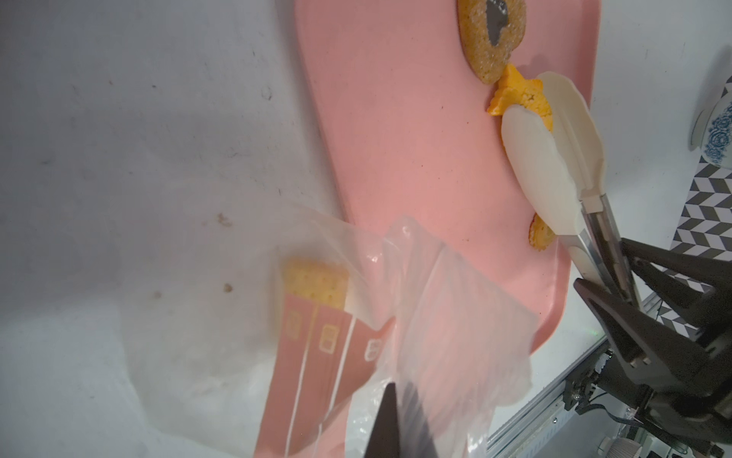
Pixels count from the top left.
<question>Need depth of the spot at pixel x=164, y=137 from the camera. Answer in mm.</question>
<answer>97 millimeters</answer>
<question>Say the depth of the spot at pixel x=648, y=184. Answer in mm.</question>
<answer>352 millimeters</answer>
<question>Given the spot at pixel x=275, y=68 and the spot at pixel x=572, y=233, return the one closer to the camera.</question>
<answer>the spot at pixel x=275, y=68</answer>
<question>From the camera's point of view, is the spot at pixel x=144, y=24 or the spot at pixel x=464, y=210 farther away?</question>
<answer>the spot at pixel x=464, y=210</answer>
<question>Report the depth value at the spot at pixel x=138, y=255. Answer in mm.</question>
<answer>103 millimeters</answer>
